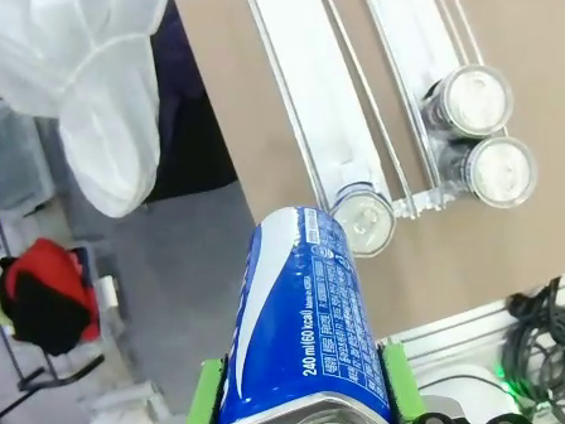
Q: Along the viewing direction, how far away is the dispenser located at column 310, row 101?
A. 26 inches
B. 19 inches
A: B
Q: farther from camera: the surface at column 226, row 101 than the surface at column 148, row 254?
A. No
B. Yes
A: A
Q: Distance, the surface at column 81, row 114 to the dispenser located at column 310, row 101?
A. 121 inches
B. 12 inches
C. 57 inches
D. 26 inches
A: D
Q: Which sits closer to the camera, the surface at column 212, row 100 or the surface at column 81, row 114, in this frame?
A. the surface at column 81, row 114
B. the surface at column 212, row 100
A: B
